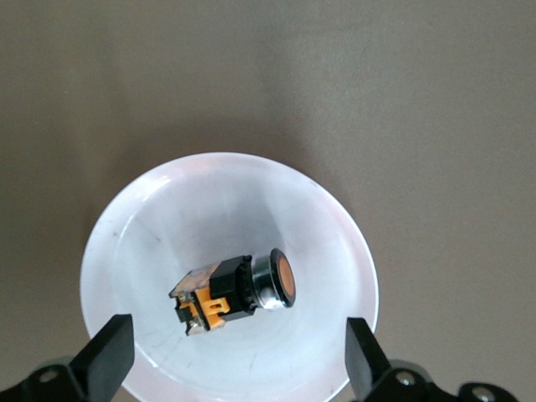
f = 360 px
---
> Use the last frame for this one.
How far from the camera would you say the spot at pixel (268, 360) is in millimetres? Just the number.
247
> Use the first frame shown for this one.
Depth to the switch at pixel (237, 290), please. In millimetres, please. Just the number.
201
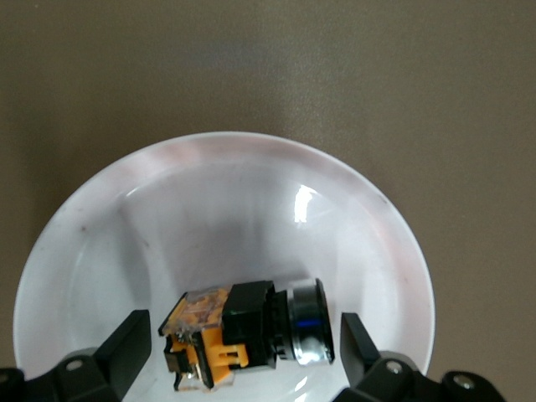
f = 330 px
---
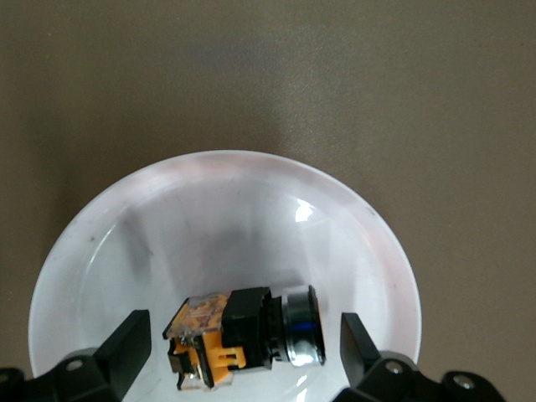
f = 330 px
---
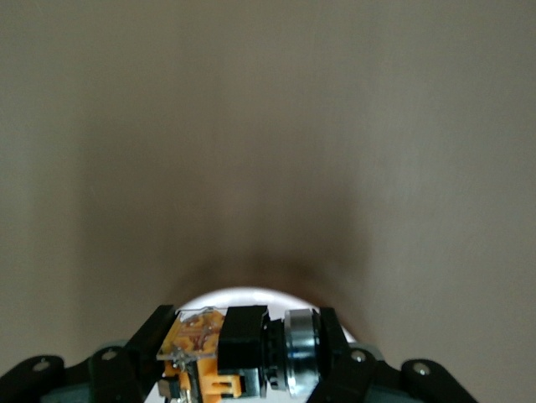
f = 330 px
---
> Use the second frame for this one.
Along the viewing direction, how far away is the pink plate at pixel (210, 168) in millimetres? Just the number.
145
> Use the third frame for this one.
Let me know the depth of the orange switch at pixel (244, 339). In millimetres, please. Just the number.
132
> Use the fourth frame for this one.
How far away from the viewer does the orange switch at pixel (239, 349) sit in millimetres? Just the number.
119
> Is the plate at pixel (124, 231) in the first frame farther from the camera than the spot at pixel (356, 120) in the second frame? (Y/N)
Y
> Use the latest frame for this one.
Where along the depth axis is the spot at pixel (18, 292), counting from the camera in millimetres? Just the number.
286
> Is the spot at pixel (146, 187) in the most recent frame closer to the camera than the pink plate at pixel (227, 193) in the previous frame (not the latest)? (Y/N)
N
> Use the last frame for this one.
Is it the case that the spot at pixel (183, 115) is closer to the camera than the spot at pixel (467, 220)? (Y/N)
N
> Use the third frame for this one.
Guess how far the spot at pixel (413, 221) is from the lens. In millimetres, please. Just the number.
171
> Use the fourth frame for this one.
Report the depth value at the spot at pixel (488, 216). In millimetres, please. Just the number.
210
